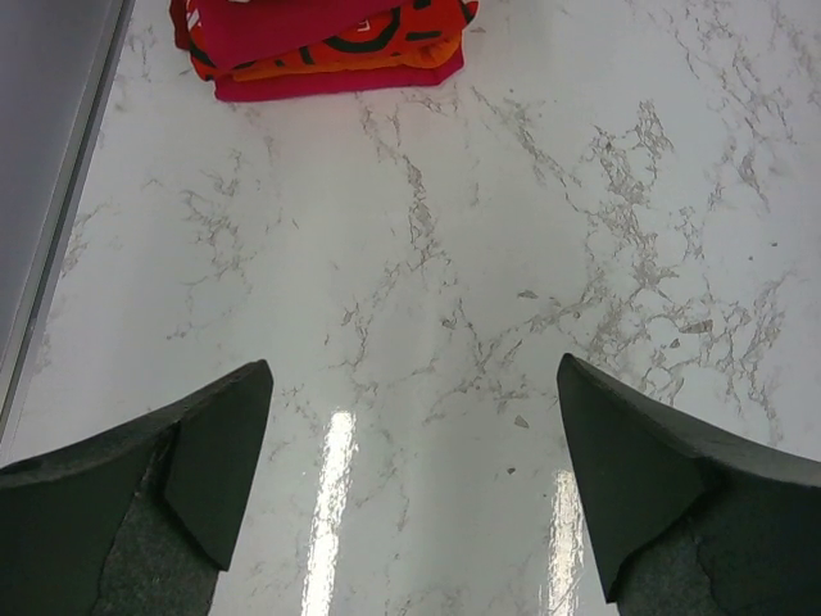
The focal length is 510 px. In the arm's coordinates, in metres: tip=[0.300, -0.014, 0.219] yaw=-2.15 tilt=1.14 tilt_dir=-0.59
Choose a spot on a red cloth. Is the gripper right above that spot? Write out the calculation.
Red cloth: pixel (289, 86)
Spot straight below the gripper: (412, 414)
Gap right in the picture ≈ -0.094 m
Gap up in the picture ≈ 0.246 m
Picture right, in the arm's axes = (cos(yaw), sin(yaw)) = (cos(-2.15), sin(-2.15)) = (-0.547, -0.837)
Picture up, in the arm's axes = (-sin(yaw), cos(yaw)) = (0.837, -0.547)
Move = gap right * picture right + gap up * picture up = -0.094 * (-0.547, -0.837) + 0.246 * (0.837, -0.547) = (0.257, -0.056) m
Goal = tip + move = (0.300, -0.014) + (0.257, -0.056) = (0.557, -0.070) m
Distance to move = sqrt(0.257^2 + (-0.056)^2) = 0.263 m
Lined up (within 0.02 m)? 0.263 >= 0.02, so no
